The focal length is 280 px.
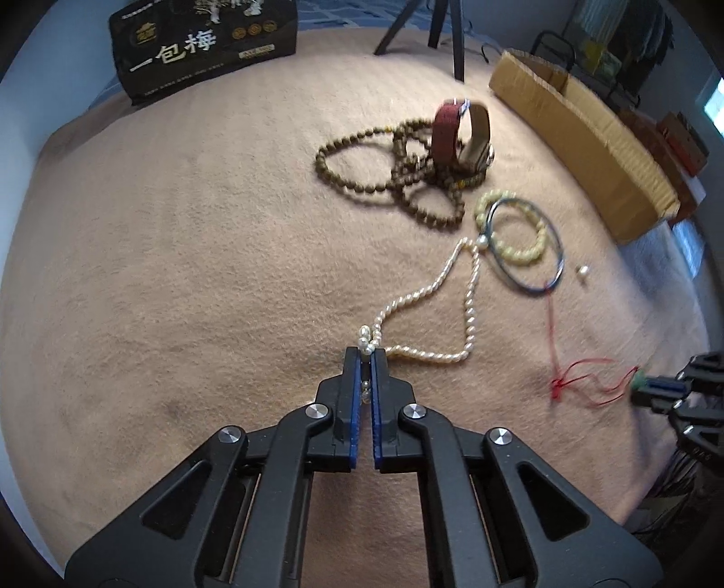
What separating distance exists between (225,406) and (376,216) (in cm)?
13.7

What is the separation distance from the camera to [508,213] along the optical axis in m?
0.181

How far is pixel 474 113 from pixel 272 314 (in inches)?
7.98

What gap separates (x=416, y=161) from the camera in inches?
7.26

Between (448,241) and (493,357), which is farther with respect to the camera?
(448,241)

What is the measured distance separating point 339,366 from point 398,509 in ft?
0.270

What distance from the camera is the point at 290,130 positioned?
195mm

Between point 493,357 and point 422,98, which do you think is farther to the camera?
point 422,98

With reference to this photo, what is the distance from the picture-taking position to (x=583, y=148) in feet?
0.590

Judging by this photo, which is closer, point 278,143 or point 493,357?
point 493,357

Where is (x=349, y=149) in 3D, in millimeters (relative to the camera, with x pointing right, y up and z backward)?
(-10, 102, -190)

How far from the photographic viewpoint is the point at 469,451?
6.3 cm

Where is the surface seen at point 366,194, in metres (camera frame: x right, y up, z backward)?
(0.002, 0.059, -0.173)

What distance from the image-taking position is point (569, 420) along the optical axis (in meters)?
0.126

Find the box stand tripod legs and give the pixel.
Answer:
[434,32]

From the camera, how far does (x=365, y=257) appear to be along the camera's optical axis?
15.5cm

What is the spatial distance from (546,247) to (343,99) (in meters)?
0.217

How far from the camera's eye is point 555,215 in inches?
7.40
